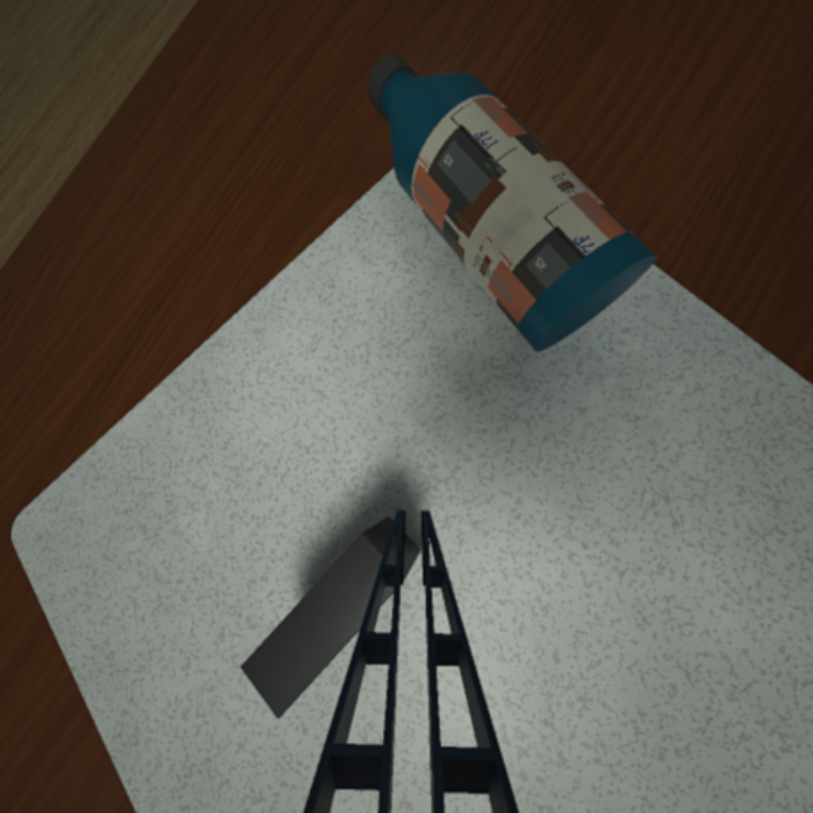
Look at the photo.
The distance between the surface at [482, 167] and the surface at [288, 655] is 24.3 centimetres.
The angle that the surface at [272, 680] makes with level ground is 0 degrees.
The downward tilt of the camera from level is 76 degrees.
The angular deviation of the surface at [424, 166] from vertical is 38 degrees.
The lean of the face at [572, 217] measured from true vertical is 85 degrees.
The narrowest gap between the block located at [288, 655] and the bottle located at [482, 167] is 12.5 centimetres.
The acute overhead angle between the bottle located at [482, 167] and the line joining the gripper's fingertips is 56 degrees.
